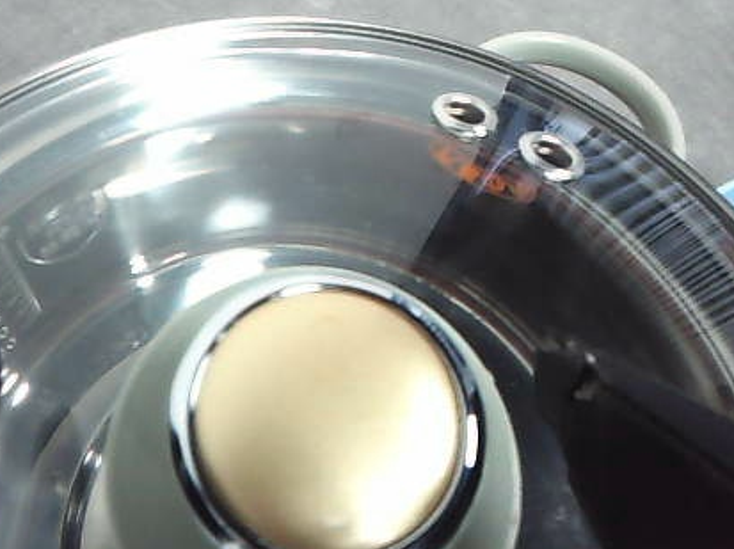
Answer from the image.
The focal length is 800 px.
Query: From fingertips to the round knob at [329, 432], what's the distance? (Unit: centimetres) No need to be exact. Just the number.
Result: 2
